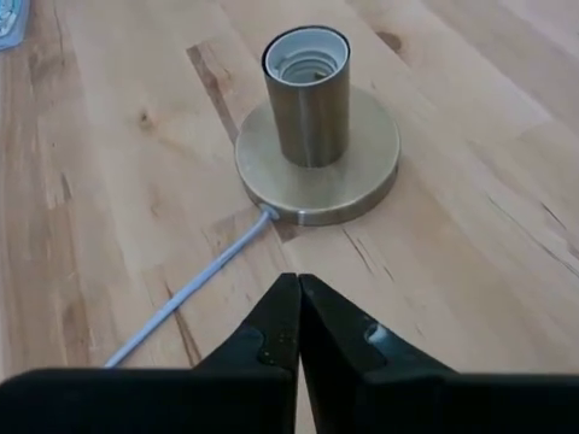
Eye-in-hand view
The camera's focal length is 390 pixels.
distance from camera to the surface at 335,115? Roughly 197 millimeters.
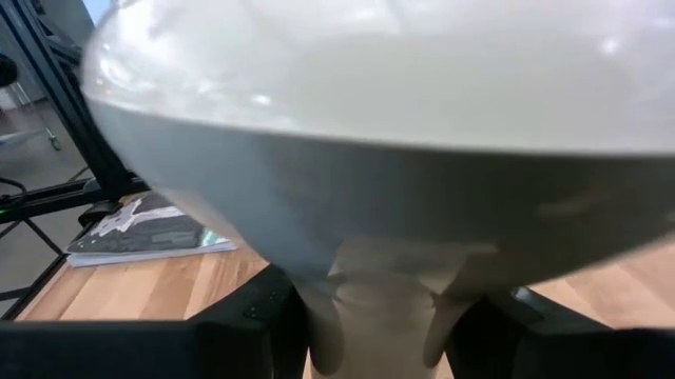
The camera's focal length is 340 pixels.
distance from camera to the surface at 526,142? Roughly 45 millimeters.
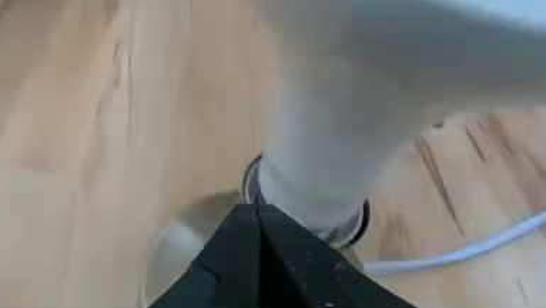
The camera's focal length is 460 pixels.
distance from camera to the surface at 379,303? Roughly 64 millimeters.
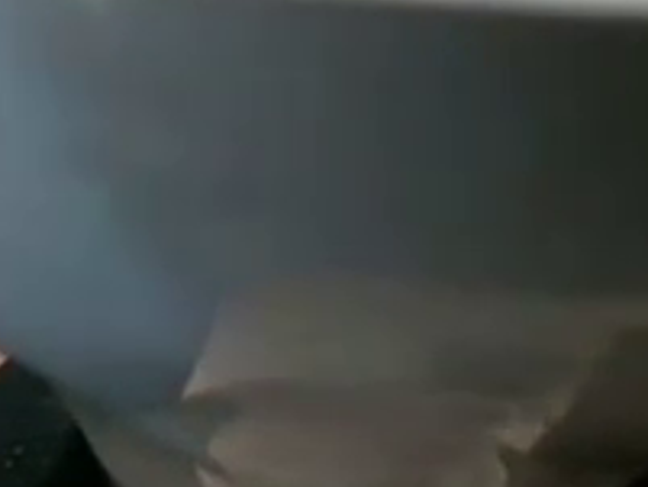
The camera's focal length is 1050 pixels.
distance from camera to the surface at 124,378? Roughly 63 millimeters.
